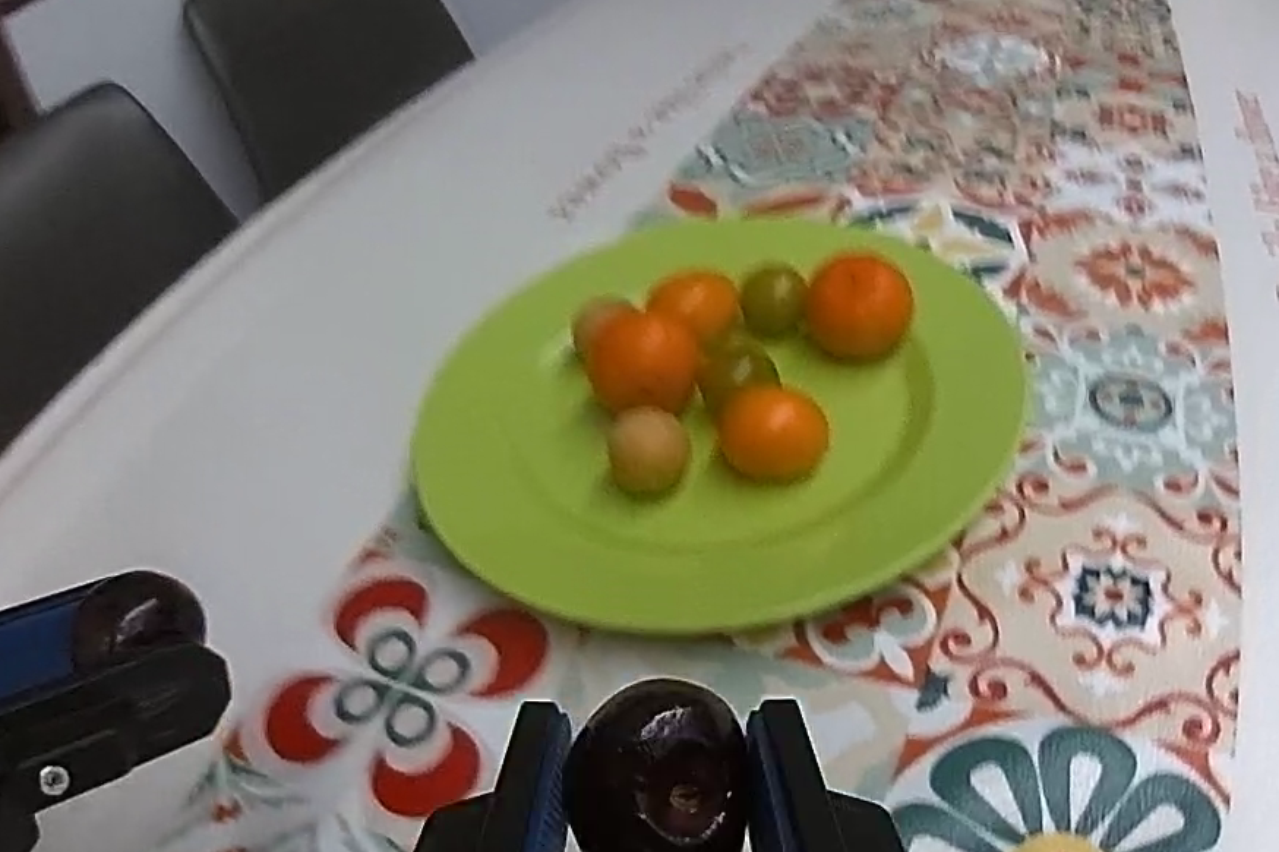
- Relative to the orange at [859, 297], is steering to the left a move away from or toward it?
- away from
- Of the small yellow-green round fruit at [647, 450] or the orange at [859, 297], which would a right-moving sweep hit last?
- the orange
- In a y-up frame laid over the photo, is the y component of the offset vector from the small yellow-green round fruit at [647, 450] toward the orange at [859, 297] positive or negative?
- positive
